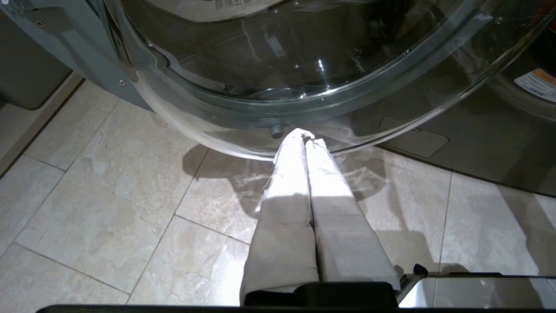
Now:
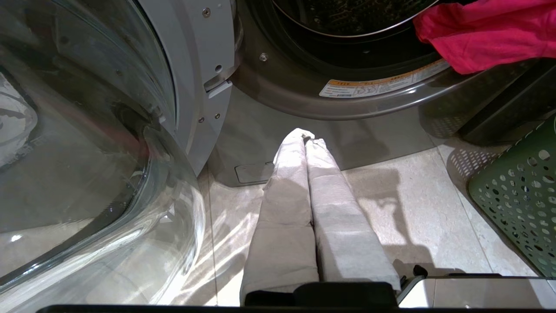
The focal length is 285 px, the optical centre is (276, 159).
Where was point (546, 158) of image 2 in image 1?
out of view
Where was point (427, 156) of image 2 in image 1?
hidden
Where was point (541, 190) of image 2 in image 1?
out of view
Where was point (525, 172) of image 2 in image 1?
out of view
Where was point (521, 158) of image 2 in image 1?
out of view
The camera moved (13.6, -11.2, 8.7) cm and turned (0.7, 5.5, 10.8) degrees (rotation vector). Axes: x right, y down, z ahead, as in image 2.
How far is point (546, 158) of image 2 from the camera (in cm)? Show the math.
Same point in image 1: out of view, so can't triangulate
Estimated depth: about 51.9 cm
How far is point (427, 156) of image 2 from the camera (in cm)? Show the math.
Same point in image 1: hidden, so can't triangulate
Estimated depth: about 81.3 cm
